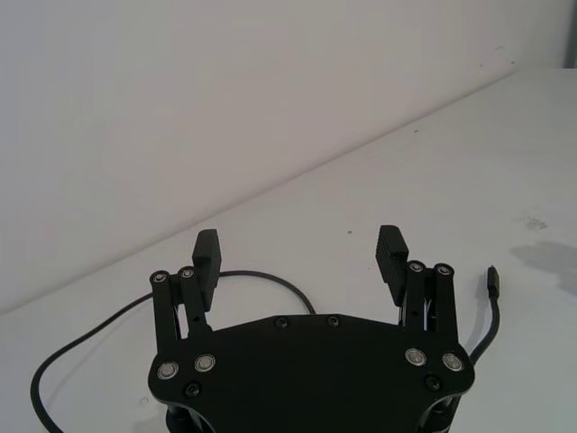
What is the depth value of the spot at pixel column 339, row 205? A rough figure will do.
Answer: about 46 centimeters
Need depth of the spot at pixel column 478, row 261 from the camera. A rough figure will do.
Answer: about 33 centimeters
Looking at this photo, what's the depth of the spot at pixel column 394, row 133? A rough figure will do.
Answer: about 60 centimeters
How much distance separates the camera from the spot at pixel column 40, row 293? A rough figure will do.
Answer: about 42 centimeters
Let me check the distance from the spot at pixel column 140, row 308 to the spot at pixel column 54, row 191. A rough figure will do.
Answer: about 16 centimeters
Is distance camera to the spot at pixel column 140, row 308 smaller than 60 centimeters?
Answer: yes
